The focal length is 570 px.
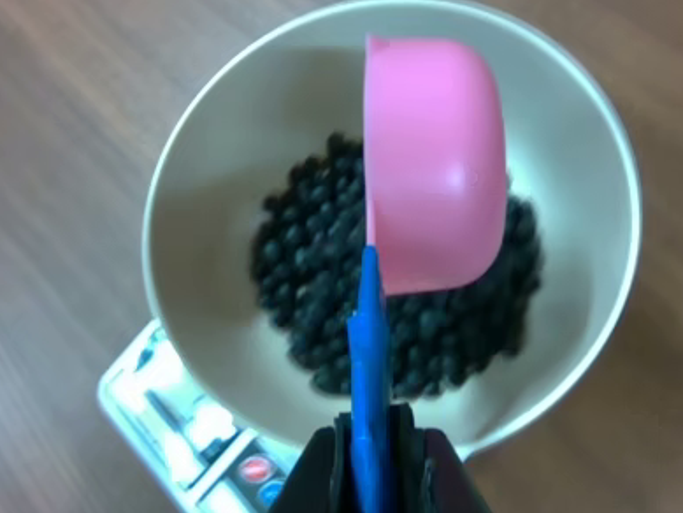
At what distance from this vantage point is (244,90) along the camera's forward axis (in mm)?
228

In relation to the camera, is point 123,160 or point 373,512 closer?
point 373,512

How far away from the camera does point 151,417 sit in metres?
0.28

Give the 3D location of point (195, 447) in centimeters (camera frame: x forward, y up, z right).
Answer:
(26.8, -8.8, -6.6)

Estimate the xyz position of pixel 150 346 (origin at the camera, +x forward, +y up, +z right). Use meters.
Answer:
(0.286, -0.044, -0.093)

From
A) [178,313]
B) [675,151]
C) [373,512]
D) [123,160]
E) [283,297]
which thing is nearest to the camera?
[373,512]

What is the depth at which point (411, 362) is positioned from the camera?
0.23 m

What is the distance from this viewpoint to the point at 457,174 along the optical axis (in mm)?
131

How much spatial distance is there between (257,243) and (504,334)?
11.3 cm

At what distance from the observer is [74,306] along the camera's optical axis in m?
0.33

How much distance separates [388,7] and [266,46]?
0.05 metres

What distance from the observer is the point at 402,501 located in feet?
0.26

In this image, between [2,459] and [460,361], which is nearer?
[460,361]

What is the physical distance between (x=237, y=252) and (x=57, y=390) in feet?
0.47

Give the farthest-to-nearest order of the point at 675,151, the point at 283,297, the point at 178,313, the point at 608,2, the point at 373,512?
the point at 608,2, the point at 675,151, the point at 283,297, the point at 178,313, the point at 373,512

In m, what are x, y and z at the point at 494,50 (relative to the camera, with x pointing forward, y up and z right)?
(0.207, 0.077, 0.057)

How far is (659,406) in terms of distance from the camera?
0.24m

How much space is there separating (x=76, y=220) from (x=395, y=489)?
0.31 m

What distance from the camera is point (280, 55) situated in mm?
226

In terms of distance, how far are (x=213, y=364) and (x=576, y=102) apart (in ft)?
0.51

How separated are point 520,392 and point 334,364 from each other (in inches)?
3.05

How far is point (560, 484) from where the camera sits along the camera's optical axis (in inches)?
9.64
